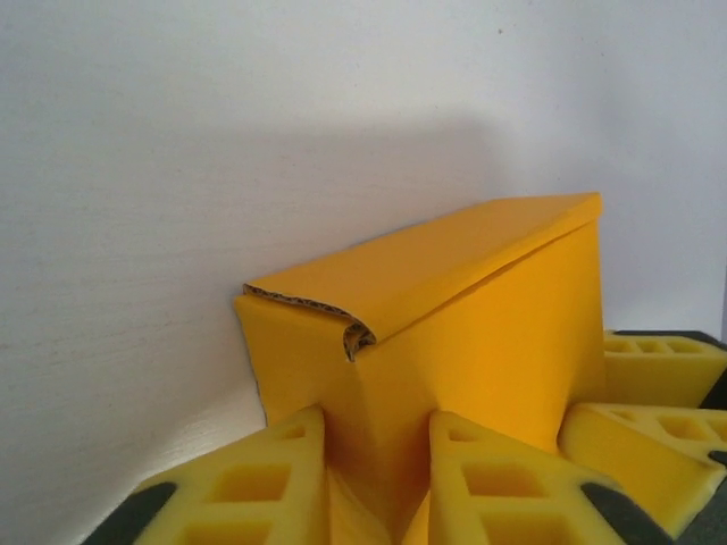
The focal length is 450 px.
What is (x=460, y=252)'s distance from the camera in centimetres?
10.4

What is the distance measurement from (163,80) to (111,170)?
2.1 cm

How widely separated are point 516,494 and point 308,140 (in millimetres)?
88

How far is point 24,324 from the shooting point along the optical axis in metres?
0.075

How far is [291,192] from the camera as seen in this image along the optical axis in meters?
0.109

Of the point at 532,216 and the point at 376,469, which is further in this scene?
the point at 532,216

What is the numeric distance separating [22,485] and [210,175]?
6.6cm

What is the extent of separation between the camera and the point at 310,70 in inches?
4.31

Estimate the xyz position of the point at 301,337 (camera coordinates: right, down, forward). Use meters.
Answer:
(-0.011, 0.012, 0.084)

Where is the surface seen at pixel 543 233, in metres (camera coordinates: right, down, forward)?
(0.048, -0.010, 0.116)

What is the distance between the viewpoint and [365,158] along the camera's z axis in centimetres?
12.4

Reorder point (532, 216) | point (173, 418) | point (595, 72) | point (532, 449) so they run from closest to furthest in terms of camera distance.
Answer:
1. point (532, 449)
2. point (173, 418)
3. point (532, 216)
4. point (595, 72)

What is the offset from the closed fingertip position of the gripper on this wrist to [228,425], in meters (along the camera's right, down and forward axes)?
(-0.032, 0.001, 0.009)

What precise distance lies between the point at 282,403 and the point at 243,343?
17 millimetres

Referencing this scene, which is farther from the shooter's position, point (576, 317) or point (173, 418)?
point (576, 317)

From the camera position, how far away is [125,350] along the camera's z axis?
8.6 cm

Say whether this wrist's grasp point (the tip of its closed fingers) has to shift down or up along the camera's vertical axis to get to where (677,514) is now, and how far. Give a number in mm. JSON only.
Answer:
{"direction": "down", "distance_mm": 19}

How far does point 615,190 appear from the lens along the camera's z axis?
25.4 centimetres

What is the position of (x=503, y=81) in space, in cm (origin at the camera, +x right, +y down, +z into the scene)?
(5.4, -7.2, 16.8)

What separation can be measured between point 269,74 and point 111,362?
7.1 cm

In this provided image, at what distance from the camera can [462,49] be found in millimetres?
149

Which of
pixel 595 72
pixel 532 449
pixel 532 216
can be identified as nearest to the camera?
pixel 532 449

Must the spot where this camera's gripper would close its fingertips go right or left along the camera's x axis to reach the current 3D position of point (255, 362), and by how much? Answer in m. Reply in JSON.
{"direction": "left", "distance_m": 0.026}

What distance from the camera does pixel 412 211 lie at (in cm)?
13.9

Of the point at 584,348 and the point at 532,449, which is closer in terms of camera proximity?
the point at 532,449

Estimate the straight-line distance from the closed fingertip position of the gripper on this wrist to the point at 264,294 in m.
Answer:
0.038

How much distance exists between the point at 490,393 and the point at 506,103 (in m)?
0.117
